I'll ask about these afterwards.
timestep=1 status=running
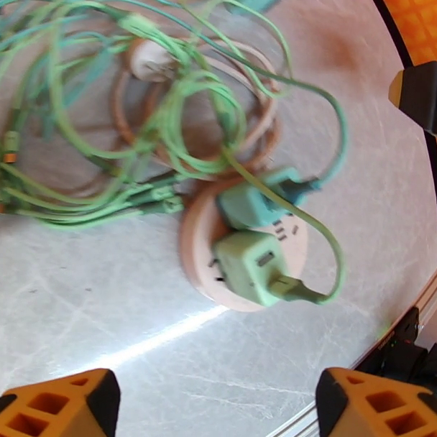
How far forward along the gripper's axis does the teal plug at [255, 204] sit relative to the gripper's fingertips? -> 3.9 inches.
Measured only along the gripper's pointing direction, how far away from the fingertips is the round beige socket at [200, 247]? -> 4.5 inches.
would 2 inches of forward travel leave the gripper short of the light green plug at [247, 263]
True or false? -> True.
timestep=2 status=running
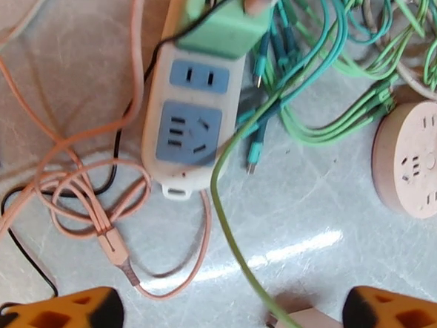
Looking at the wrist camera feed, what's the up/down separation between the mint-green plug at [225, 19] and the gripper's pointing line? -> Up by 2.9 inches.
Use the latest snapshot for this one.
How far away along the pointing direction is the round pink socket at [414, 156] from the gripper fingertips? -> 5.0 inches.
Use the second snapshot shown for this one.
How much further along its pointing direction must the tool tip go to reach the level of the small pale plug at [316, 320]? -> 2.4 inches.
